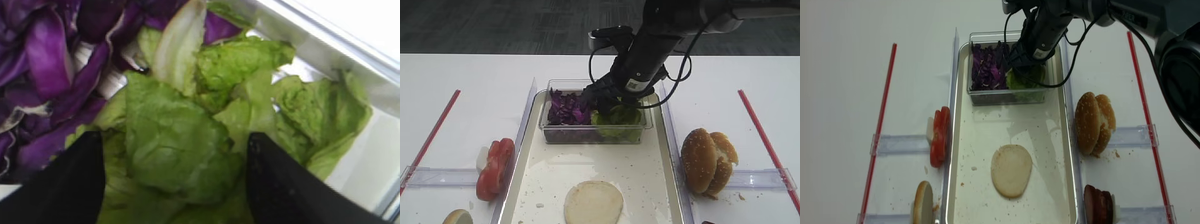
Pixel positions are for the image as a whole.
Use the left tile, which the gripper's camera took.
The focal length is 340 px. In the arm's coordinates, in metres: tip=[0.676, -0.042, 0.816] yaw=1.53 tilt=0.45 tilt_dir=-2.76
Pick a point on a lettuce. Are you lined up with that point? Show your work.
Lettuce: pixel (177, 141)
Spot straight below the gripper: (175, 159)
Gap right in the picture ≈ 0.000 m
Gap up in the picture ≈ 0.005 m
Picture right, in the arm's axes = (cos(yaw), sin(yaw)) = (cos(1.53), sin(1.53)) = (0.041, 0.999)
Picture up, in the arm's axes = (-sin(yaw), cos(yaw)) = (-0.999, 0.041)
Move = gap right * picture right + gap up * picture up = 0.000 * (0.041, 0.999) + 0.005 * (-0.999, 0.041) = (-0.005, 0.000) m
Target = tip + move = (0.676, -0.042) + (-0.005, 0.000) = (0.671, -0.042) m
Length of the move = sqrt((-0.005)^2 + 0.000^2) = 0.005 m
Lined up (within 0.02 m)? 0.005 < 0.02, so yes
